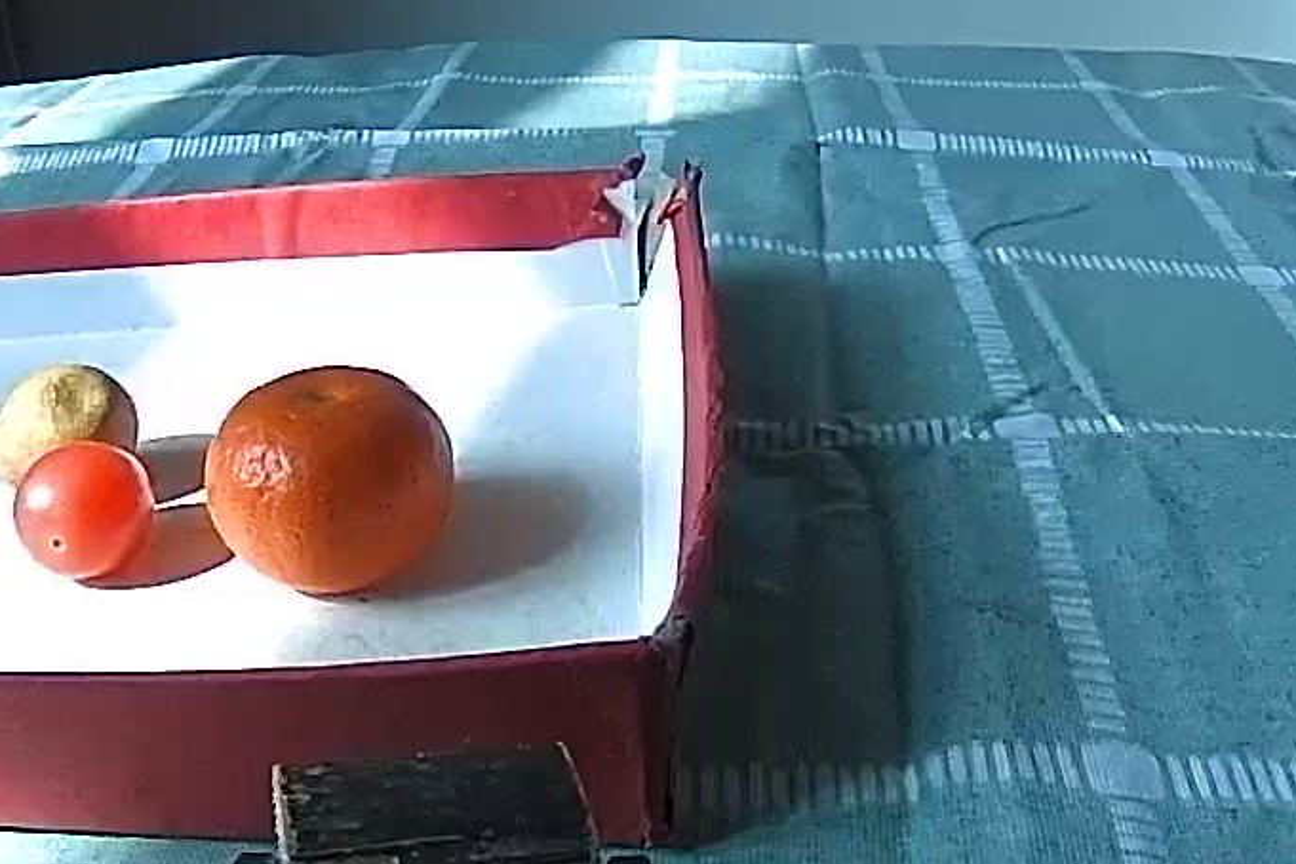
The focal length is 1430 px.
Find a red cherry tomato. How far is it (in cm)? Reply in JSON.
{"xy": [78, 505], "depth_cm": 25.5}
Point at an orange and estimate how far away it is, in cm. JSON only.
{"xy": [333, 471], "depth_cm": 24.0}
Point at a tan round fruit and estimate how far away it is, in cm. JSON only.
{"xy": [69, 402], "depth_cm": 27.8}
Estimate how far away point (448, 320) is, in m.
0.343
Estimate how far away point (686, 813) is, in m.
0.199
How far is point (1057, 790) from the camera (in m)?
0.191
